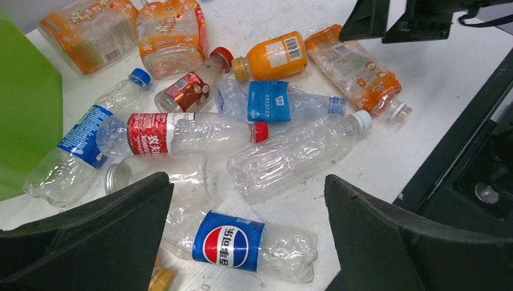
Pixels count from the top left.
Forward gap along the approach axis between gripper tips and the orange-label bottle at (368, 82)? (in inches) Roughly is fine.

Roughly 10 inches

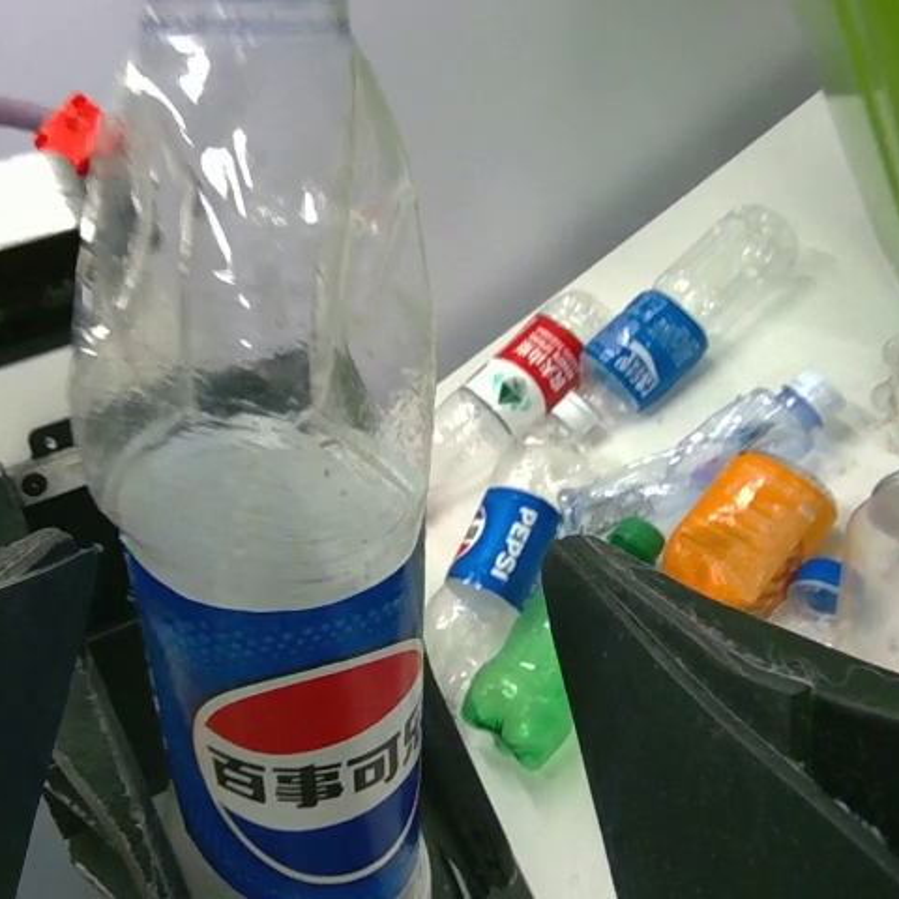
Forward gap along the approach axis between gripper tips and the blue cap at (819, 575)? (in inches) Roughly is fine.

Roughly 5 inches

